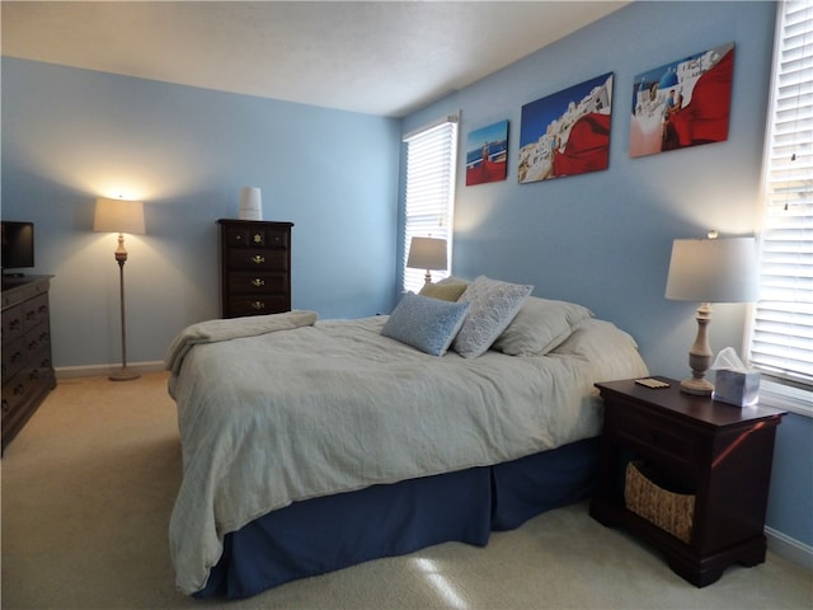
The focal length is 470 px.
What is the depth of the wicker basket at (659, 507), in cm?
191.7
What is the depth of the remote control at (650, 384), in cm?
213.5
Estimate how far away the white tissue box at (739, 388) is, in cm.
185.4
